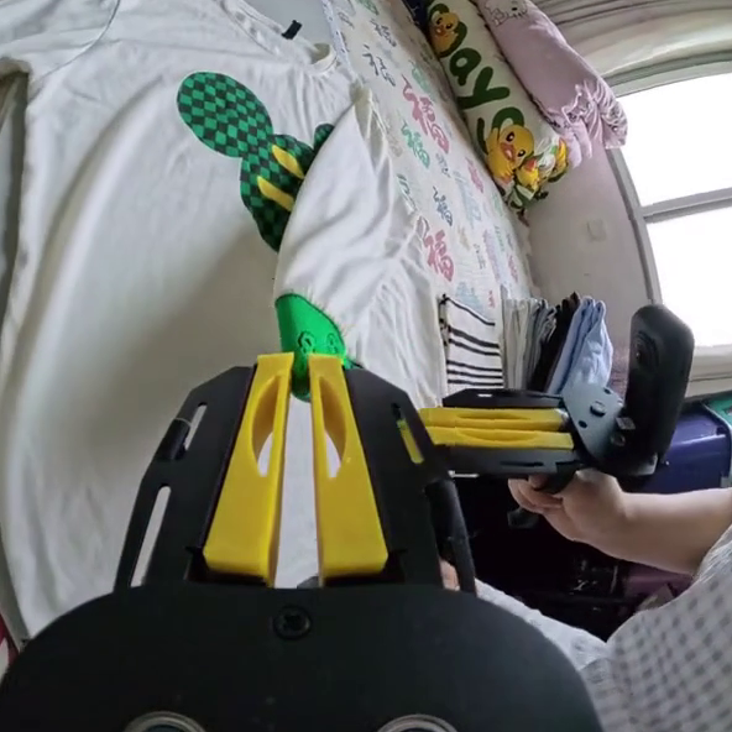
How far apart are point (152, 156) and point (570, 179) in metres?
1.63

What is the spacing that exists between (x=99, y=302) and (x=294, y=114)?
0.31 metres

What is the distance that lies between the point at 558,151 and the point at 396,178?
2.859ft

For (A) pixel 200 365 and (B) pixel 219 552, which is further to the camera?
(A) pixel 200 365

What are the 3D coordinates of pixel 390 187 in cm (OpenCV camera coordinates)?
(4.0, -24.2, 43.9)

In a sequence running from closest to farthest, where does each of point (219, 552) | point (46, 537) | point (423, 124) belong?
point (219, 552)
point (46, 537)
point (423, 124)

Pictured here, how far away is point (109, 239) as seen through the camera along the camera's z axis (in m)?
0.17

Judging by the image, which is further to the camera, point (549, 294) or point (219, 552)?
point (549, 294)

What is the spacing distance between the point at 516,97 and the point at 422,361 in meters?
1.00

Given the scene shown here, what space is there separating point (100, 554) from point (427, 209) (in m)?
0.64

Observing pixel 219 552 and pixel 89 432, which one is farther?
pixel 89 432

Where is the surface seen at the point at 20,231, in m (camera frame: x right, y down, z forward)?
(-0.199, -0.079, 0.125)

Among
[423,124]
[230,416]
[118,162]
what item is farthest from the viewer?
[423,124]

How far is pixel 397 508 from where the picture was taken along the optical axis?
0.242 ft

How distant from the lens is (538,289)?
55.08 inches

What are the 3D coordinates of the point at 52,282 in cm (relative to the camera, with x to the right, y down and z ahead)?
(-17.9, -4.8, 14.2)

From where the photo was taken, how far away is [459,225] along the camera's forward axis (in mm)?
696

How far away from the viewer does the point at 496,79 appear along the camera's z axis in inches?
33.98

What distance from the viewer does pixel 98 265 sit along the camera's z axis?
167 millimetres

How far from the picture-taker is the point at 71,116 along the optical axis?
145mm

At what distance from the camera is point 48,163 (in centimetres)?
13.6

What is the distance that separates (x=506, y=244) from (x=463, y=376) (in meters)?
0.68

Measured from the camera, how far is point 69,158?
0.487ft
